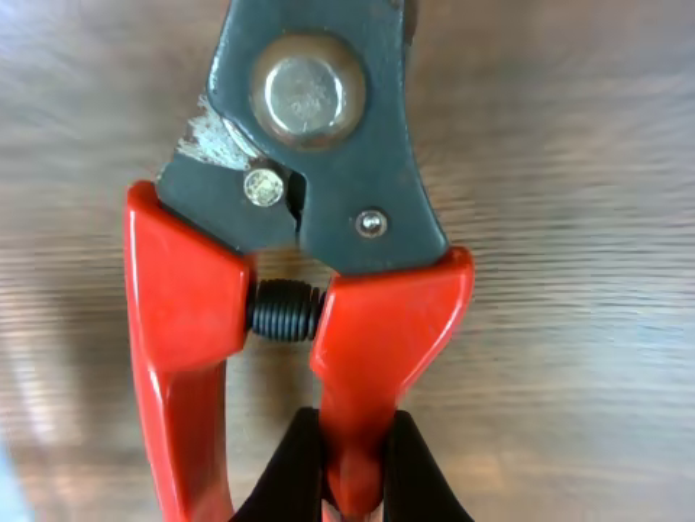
Input: how much deeper in the frame is the spot at (x=540, y=456) than the spot at (x=352, y=453)
I need it in millimeters.
Output: About 44 mm
Input: Give me the depth of the red-handled pliers @ (x=316, y=303). I need it in millimeters.
Output: About 79 mm
Input: Find the distance between the spot at (x=251, y=176) and the camera. I need it in millimeters.
Output: About 70 mm
Input: distance camera the spot at (x=330, y=128)
I need it in millimeters.
Output: About 64 mm
Input: The spot at (x=106, y=440) — depth, in millimeters?
Output: About 135 mm
Input: Tell me how far into the scene the spot at (x=605, y=23) sits, measured from the camera. I need it in millimeters.
Output: About 83 mm
Input: What's the distance to the spot at (x=481, y=451) from the camera position, in millimeters?
Output: About 128 mm
